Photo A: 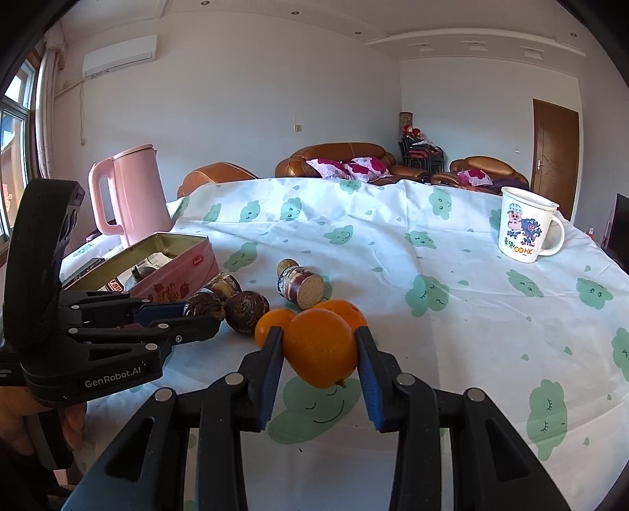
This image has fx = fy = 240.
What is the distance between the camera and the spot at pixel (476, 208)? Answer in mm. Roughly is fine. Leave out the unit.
359

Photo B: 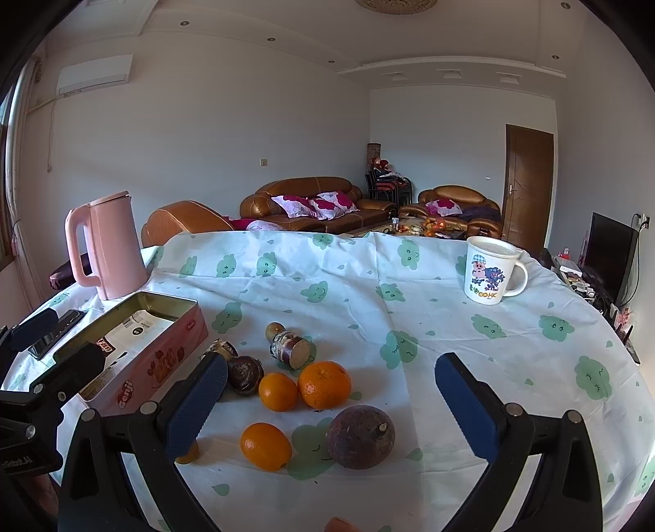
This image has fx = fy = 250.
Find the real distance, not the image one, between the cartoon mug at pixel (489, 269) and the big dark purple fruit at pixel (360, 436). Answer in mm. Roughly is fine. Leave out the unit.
327

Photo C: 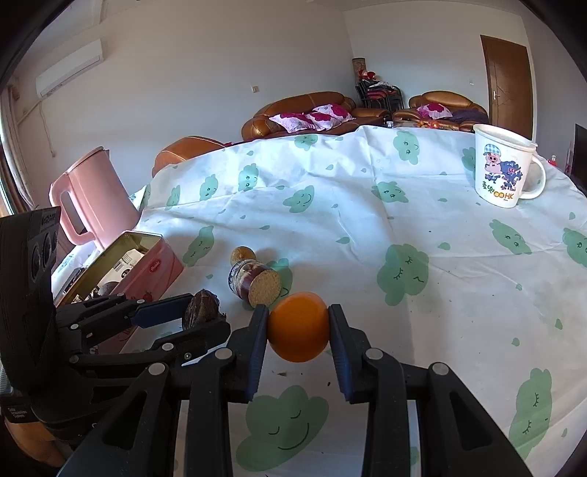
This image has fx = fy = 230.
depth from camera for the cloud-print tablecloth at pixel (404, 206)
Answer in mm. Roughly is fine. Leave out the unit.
242

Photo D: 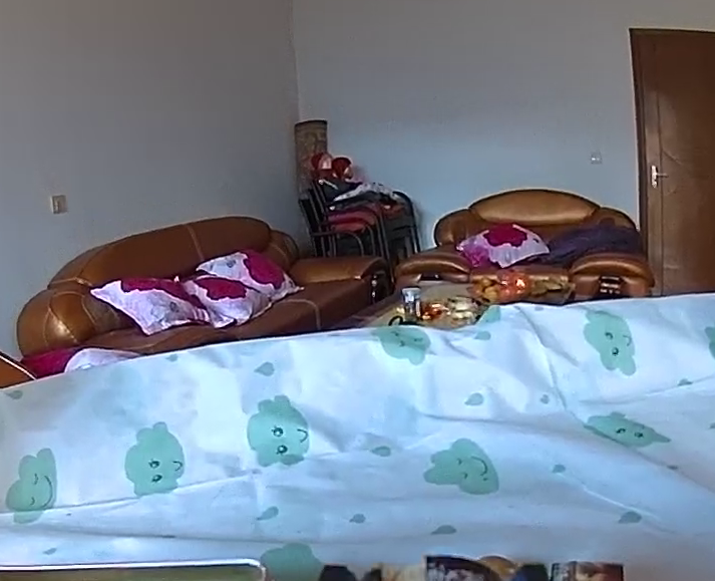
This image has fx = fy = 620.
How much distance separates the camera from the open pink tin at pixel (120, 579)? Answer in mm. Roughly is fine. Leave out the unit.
216

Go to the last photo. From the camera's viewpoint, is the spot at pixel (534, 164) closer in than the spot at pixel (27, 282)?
no

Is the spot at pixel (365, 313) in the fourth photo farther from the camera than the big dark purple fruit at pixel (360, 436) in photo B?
yes

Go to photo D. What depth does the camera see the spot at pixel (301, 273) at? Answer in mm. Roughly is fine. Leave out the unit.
3711

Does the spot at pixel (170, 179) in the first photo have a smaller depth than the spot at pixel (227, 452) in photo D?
no

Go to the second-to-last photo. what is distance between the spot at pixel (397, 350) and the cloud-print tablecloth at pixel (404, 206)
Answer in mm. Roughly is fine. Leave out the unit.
178

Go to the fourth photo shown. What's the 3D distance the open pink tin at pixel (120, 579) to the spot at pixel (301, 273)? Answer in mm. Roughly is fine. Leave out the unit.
3510

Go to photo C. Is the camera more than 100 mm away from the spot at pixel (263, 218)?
yes

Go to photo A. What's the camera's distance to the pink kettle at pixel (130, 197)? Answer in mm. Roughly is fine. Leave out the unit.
378

